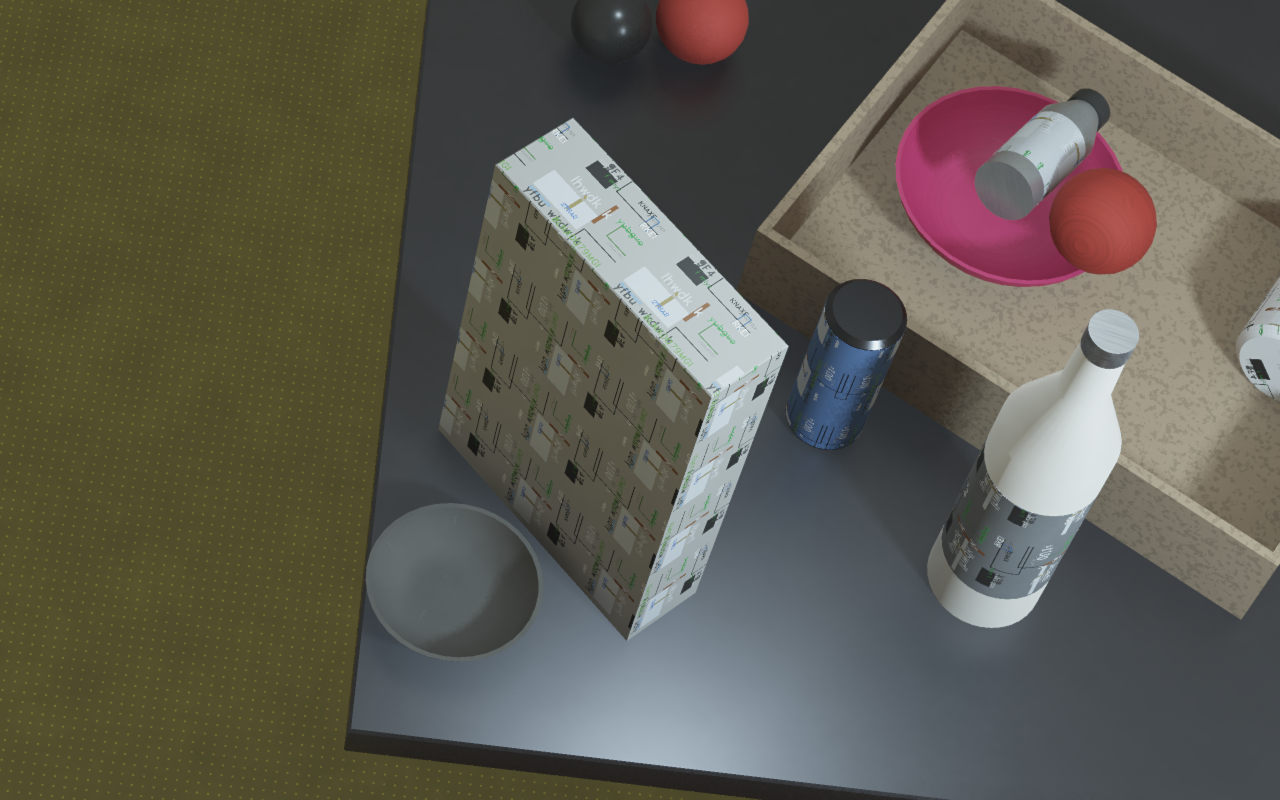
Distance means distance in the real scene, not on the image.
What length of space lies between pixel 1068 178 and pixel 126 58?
1.377 meters

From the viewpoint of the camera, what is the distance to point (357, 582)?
3.138 meters

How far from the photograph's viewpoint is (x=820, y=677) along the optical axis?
6.899 ft

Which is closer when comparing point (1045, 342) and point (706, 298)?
point (706, 298)

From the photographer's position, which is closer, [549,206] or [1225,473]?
[549,206]

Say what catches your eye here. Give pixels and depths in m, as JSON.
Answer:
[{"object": "can", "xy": [846, 363], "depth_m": 2.096}, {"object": "bottle", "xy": [1033, 482], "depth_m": 1.988}]

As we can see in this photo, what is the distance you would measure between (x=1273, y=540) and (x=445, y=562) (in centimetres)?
55.5

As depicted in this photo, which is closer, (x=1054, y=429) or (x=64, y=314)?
(x=1054, y=429)

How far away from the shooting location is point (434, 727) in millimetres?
2042

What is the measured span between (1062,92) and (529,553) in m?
0.566

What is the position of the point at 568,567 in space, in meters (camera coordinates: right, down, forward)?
(-0.045, 0.106, 2.104)

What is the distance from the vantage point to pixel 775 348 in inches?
73.30

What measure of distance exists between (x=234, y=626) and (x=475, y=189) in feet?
3.119

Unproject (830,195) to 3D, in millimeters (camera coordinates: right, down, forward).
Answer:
(132, -141, 2294)

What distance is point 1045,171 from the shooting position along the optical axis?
7.281 ft

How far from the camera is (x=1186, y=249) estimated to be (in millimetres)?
2319

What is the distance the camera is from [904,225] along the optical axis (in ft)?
7.515

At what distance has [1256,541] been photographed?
2118 millimetres
